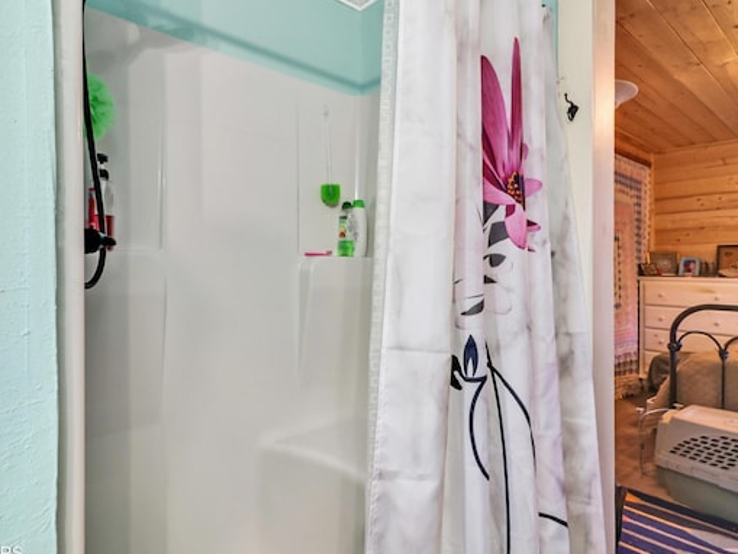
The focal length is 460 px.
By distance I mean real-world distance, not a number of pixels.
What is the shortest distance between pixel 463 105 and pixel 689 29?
7.03 ft

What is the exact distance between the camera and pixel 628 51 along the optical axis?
2.47m

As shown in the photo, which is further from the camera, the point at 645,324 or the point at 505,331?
the point at 645,324

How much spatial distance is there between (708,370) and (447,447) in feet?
7.79

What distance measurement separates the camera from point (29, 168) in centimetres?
42

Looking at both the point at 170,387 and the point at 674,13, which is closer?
the point at 170,387

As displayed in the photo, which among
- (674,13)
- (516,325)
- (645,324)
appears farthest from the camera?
(645,324)

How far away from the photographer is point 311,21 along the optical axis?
1394 millimetres

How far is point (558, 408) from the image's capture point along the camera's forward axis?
960 millimetres

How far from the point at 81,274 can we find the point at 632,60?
2.99 meters

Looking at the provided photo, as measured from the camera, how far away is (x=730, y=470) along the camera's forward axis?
2056 mm

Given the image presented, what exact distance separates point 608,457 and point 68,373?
1188 mm

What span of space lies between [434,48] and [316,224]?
0.73m

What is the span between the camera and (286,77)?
4.32 ft

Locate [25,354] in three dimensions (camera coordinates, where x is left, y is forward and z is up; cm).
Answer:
(32, 42, -7)

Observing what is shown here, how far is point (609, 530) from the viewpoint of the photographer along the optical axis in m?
1.17

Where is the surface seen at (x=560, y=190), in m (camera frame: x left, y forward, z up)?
(-0.43, 1.05, 0.20)

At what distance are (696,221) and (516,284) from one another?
465 cm

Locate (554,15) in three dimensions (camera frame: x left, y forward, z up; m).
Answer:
(-0.45, 1.13, 0.64)

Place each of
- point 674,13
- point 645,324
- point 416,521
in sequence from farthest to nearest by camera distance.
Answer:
point 645,324 → point 674,13 → point 416,521

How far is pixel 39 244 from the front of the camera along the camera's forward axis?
43cm

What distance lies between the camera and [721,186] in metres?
4.37

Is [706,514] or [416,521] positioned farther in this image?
[706,514]
